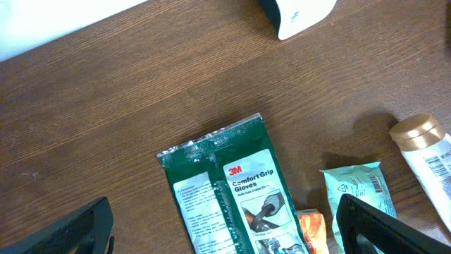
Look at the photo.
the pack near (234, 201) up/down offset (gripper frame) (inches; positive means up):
-5
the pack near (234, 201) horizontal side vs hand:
right
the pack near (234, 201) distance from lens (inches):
11
